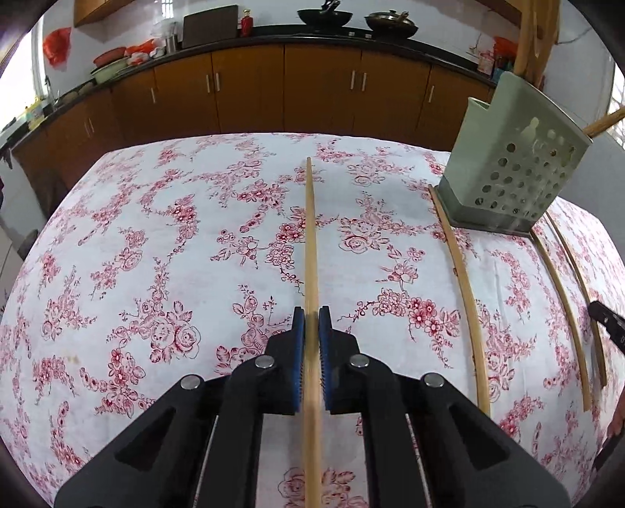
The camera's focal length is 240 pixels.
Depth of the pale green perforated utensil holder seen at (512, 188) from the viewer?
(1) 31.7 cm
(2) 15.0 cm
(2) 15.0 cm
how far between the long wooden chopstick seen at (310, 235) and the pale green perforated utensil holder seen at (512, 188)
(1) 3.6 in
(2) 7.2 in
(2) 7.2 in
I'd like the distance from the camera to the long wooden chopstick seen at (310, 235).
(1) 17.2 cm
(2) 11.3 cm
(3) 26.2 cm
(1) 17.2 cm
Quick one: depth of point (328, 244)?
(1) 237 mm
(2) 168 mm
(2) 168 mm
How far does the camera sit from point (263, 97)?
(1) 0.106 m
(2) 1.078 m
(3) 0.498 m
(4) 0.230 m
(2) 1.078 m
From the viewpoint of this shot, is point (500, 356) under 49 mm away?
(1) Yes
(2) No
(2) No
